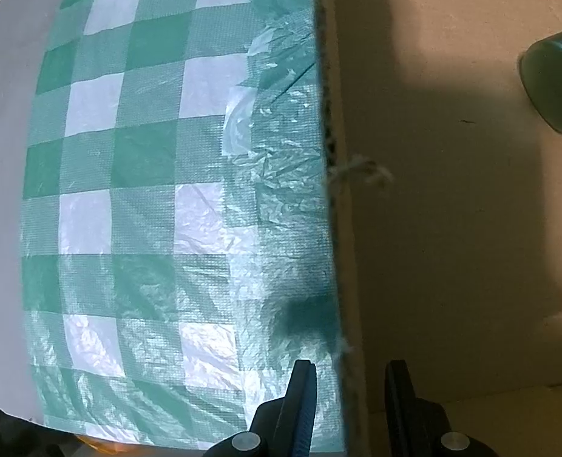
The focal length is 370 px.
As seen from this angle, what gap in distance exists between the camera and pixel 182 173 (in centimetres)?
19.2

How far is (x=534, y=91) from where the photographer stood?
0.431 feet

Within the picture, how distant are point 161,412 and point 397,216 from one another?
17.1cm

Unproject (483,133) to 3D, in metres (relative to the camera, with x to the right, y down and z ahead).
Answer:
(0.089, -0.046, 0.146)

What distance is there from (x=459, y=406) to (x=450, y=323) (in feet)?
0.132

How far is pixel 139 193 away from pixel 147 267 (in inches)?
1.60

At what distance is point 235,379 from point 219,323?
0.032 meters

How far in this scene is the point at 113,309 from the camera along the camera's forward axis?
0.196 metres

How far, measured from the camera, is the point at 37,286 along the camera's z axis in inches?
8.05

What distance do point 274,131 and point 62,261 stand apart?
14.9 centimetres

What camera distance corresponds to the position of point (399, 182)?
0.498 ft

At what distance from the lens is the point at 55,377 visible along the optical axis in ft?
0.661

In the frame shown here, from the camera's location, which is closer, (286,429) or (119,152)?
(286,429)

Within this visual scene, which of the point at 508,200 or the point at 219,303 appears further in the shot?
the point at 219,303

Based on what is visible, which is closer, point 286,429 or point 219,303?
point 286,429

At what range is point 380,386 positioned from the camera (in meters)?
0.149

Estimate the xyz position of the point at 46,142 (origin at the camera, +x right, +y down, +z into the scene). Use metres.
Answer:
(-0.158, -0.060, 0.205)

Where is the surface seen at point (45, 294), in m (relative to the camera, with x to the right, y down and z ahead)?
(-0.156, 0.036, 0.203)

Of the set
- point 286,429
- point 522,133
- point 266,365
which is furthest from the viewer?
point 266,365

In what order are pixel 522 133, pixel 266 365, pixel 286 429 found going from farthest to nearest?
1. pixel 266 365
2. pixel 522 133
3. pixel 286 429

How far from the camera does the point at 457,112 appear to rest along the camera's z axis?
148 millimetres

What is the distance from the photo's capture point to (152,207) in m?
0.194

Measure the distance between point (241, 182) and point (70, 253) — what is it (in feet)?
0.382
